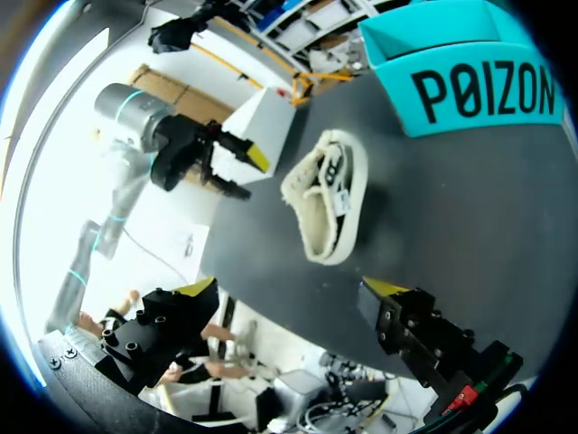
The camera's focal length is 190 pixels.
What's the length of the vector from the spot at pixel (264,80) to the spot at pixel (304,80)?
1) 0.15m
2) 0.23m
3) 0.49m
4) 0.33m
3)
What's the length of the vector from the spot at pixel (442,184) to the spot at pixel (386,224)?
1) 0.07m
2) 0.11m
2)
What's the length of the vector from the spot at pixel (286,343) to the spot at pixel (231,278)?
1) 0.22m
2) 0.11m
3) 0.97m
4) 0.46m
3)
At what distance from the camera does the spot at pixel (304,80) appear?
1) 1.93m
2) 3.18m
1)
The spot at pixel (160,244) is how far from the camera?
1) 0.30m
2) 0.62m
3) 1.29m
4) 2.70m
3)
